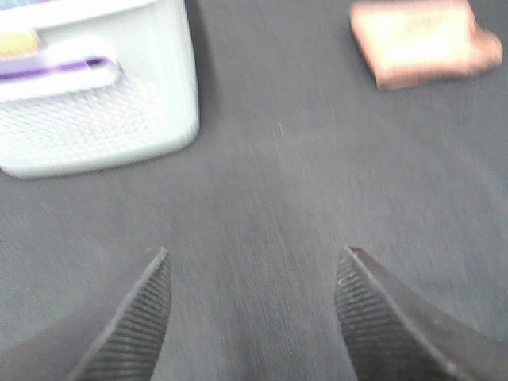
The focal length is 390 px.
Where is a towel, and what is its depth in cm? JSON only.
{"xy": [425, 41], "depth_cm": 51.5}
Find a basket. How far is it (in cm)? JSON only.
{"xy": [99, 95], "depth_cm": 36.7}
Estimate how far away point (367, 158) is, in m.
0.450
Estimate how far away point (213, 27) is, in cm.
61.0
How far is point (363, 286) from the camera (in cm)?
9.8
